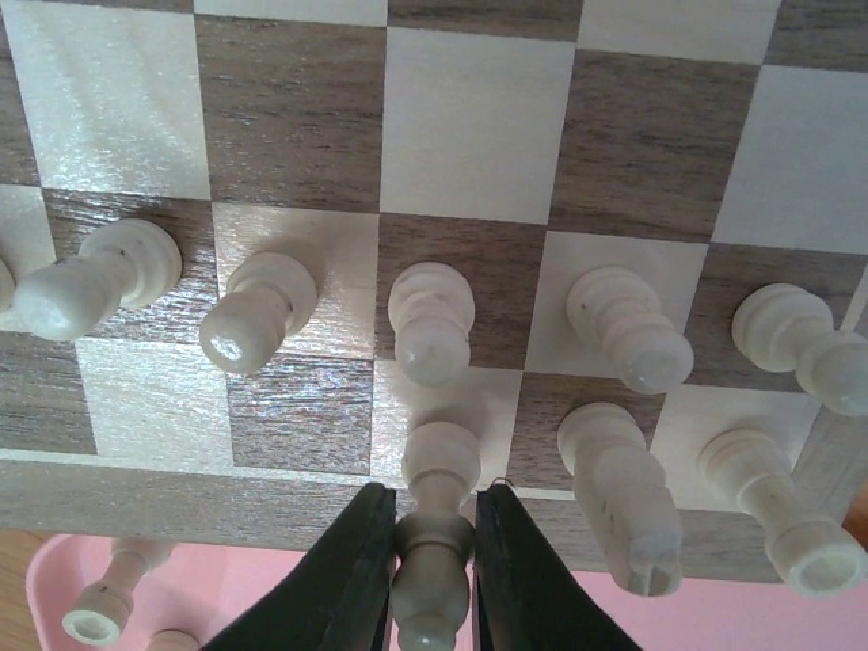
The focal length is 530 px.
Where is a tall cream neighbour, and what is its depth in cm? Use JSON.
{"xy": [617, 475], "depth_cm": 9.1}
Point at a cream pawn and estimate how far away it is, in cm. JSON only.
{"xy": [431, 319], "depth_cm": 8.0}
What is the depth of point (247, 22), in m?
0.084
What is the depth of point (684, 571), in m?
0.131
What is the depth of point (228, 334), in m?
0.078
